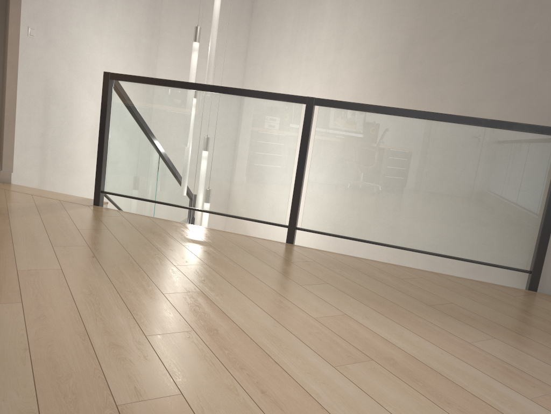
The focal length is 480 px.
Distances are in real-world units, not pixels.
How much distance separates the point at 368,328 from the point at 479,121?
1.62 metres

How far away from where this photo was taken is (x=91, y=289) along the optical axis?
78.7 inches

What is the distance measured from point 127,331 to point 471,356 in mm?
1307

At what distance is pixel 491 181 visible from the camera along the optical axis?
296 cm

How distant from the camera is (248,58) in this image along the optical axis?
21.4ft

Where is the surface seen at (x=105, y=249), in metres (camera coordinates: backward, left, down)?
(-2.58, 0.92, 0.23)

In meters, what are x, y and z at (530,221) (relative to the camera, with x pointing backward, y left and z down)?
(-2.94, -1.57, 0.09)

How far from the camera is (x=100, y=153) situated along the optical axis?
3590 millimetres

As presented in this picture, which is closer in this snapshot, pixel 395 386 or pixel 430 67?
pixel 395 386

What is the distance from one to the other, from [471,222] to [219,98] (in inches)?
73.6

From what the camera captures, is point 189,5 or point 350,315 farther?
point 189,5

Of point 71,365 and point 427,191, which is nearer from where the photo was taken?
point 71,365

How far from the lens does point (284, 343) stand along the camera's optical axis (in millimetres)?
1753

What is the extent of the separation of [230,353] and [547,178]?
2424 millimetres

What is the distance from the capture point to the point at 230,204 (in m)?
3.41

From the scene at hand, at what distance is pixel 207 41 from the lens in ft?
20.6

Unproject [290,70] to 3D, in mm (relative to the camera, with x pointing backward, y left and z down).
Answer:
(-5618, -174, -1600)

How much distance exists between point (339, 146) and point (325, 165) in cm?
15

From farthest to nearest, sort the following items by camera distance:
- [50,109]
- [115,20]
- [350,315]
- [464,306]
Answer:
[115,20], [50,109], [464,306], [350,315]

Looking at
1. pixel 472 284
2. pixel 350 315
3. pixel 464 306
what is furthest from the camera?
pixel 472 284

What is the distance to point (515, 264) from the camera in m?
2.98

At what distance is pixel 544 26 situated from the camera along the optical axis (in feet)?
10.0

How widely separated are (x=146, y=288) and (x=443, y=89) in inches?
109
